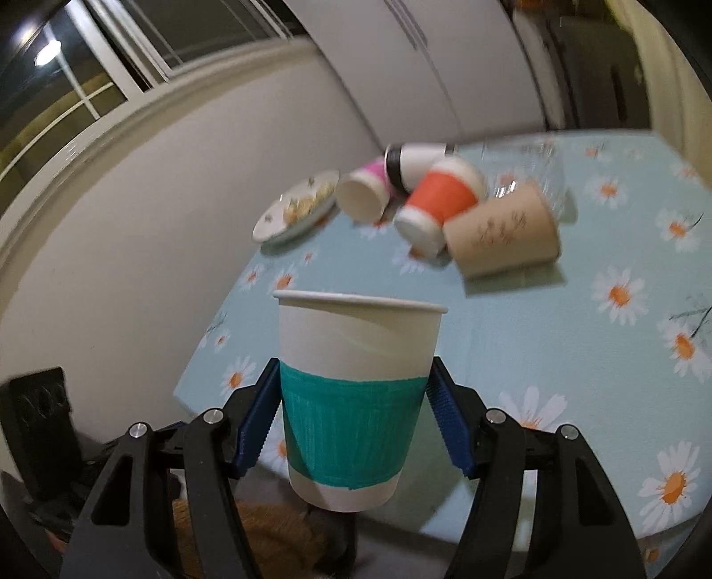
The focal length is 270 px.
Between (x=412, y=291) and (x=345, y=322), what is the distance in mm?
181

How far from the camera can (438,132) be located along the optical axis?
4.225 ft

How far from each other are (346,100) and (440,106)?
52.9cm

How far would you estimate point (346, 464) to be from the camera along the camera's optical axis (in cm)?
8.8

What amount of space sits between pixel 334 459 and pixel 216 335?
1.260 ft

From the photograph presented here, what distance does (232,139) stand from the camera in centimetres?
73.7

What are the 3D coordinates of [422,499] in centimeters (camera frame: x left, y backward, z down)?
(-4.4, -13.4, 12.8)

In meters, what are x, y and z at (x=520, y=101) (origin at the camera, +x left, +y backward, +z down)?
(-0.868, -0.938, -1.008)

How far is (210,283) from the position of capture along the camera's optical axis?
700 mm

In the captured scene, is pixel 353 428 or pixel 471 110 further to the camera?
pixel 471 110

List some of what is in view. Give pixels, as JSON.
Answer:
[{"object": "teal band", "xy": [351, 396]}]

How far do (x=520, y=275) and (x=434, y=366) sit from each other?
0.152 metres

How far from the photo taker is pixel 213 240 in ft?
2.327

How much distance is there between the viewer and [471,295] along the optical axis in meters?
0.217

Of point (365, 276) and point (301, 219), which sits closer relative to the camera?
point (365, 276)

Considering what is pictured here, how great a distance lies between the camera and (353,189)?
34.2 centimetres

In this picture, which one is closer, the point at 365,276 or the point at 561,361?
the point at 561,361

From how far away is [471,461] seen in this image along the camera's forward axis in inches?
2.36
